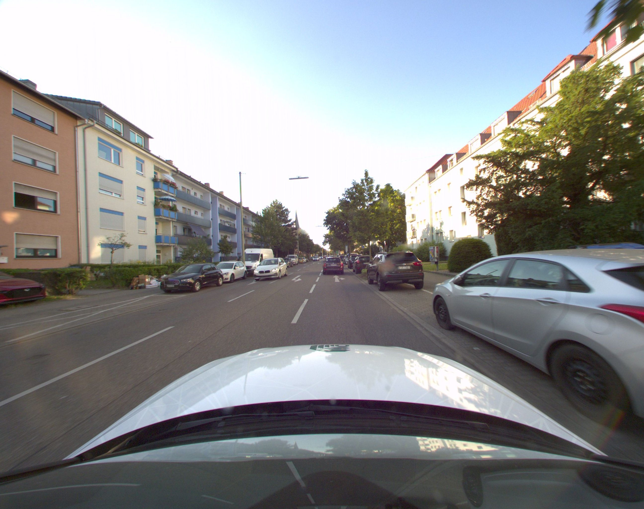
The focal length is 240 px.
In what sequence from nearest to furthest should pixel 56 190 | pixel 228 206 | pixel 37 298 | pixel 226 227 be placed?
pixel 37 298 → pixel 56 190 → pixel 226 227 → pixel 228 206

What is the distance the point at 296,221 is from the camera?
61881mm

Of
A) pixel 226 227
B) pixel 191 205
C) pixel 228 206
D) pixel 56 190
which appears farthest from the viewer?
pixel 228 206

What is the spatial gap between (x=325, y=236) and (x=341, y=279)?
62835 millimetres

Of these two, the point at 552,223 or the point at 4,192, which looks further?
the point at 4,192

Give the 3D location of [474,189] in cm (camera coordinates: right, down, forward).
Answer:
(771, -329, 1259)

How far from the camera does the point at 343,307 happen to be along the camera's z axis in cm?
696

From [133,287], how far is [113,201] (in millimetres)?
12384

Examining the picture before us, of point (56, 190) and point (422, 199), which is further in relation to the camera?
point (422, 199)

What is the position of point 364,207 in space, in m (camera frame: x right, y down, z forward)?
(2.74, -3.18, 17.23)

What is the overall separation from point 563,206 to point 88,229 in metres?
29.1

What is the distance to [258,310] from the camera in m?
6.78

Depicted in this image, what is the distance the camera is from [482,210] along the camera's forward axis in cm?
1273

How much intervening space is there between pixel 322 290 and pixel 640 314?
9.14 m

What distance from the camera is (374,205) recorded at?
1730cm

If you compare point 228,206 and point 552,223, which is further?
point 228,206

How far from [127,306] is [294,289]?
6132 mm

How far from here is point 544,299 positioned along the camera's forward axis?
2.53 meters

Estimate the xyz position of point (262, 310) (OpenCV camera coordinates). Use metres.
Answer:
(-1.82, 1.60, 6.84)

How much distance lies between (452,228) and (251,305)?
26905 millimetres

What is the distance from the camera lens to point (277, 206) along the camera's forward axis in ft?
193

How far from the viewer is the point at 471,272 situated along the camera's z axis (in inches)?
157

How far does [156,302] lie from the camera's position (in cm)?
923
